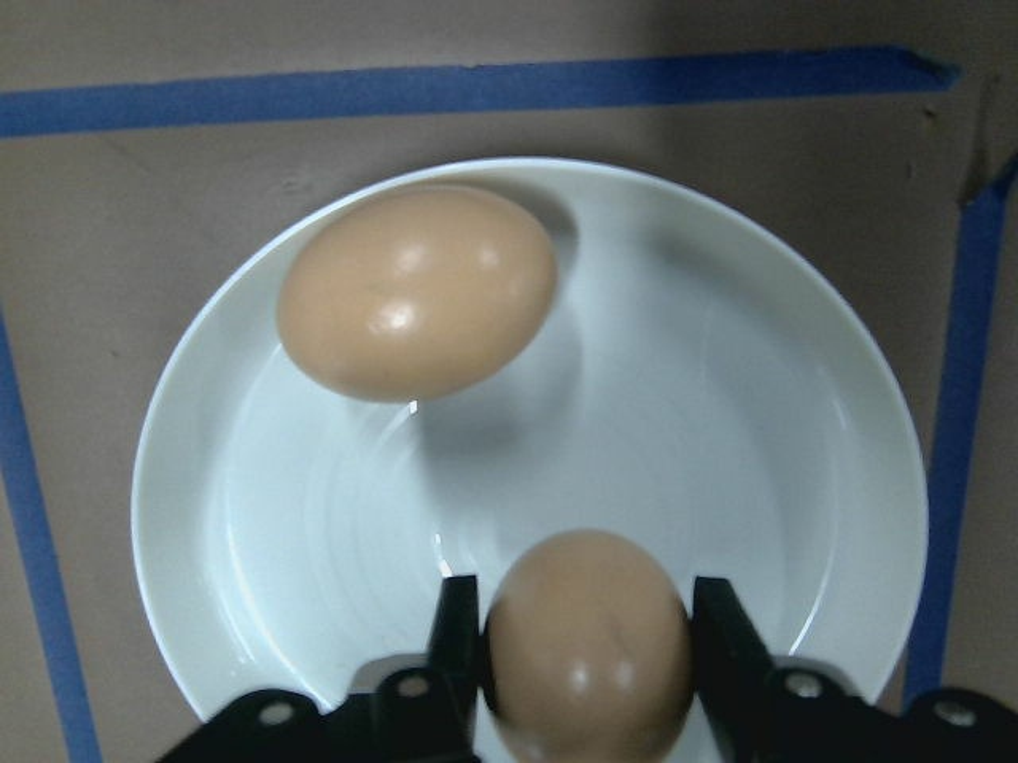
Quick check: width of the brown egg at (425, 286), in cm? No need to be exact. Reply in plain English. Close to 6 cm.
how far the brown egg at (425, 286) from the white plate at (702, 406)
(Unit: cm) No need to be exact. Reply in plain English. The distance is about 8 cm.
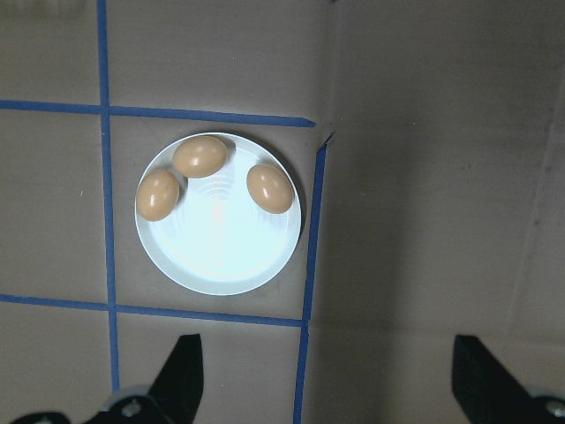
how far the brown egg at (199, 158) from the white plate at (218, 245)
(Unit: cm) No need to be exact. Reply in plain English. The distance is about 11 cm.
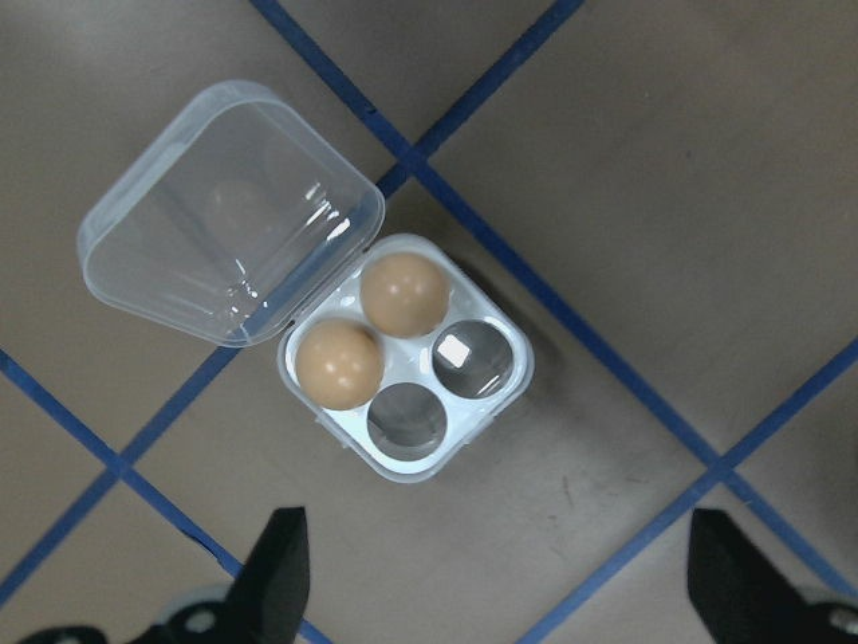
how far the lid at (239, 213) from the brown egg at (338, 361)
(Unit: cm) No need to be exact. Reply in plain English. The distance is about 11 cm.
